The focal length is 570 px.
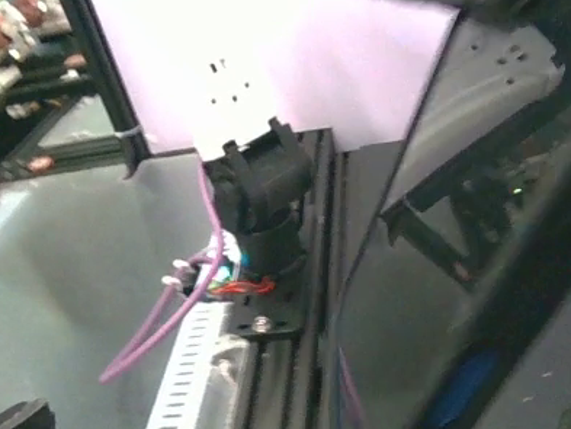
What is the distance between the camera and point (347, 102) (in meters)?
0.79

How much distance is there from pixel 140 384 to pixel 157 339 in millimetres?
46

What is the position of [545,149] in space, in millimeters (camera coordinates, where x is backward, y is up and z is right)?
(-74, 9, 34)

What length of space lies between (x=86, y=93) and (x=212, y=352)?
36.38 inches

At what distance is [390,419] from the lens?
3.87 inches

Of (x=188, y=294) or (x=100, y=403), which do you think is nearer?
(x=100, y=403)

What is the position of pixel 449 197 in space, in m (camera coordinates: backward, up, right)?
(-0.101, 0.003, 0.029)

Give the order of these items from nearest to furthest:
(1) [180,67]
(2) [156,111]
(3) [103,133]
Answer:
1. (1) [180,67]
2. (2) [156,111]
3. (3) [103,133]

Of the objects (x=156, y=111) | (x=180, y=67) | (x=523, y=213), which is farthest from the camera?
(x=156, y=111)

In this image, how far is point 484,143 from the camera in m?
0.09

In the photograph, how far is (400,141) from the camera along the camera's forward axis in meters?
0.76

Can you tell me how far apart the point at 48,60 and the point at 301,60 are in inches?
37.78

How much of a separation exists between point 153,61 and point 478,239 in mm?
774

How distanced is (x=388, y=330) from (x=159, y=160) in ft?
2.60

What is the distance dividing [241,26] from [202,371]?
46.3cm

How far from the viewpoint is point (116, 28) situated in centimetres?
77.5

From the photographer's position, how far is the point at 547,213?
0.07 metres

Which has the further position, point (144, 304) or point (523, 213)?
point (144, 304)

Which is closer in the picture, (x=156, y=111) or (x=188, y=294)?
(x=188, y=294)

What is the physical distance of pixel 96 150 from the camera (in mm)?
954

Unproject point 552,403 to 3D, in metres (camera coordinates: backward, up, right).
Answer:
(-0.389, -0.132, 0.187)

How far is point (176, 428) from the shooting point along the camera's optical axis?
0.44 m

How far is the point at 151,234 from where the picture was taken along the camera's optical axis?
0.69 metres
